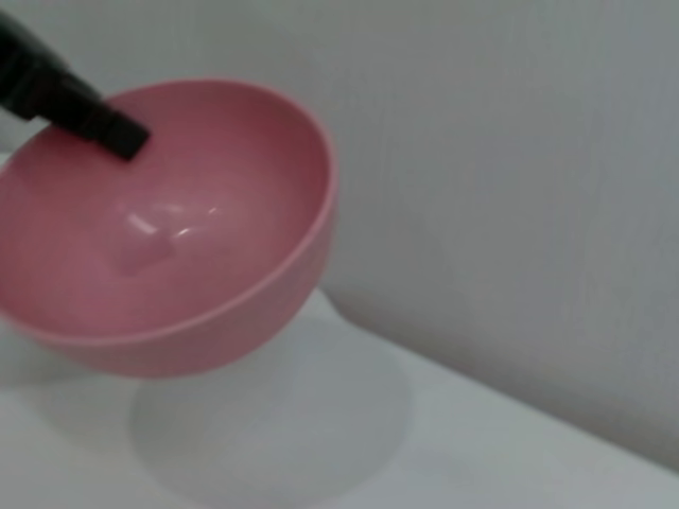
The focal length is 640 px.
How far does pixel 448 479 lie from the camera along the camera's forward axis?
32.4cm

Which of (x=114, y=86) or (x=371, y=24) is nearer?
(x=371, y=24)

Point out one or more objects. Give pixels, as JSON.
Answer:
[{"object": "bowl", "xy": [171, 234]}]

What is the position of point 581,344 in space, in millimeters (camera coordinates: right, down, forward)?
(133, 50, 367)

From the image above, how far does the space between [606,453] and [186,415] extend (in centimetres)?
22.7

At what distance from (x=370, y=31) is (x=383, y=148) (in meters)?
0.067

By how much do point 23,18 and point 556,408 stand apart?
0.495m

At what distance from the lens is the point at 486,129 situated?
1.135 ft

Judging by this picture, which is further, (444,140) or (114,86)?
(114,86)

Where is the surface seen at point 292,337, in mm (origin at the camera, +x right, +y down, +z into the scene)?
(-35, 52, 411)

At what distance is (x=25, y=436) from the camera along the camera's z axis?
1.048ft

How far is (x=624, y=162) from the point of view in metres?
0.314

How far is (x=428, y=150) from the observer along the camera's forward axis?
1.214ft

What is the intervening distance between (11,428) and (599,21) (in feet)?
1.129

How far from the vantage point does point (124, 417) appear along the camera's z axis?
338 millimetres

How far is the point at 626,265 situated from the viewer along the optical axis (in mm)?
332

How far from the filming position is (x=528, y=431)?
0.358 meters
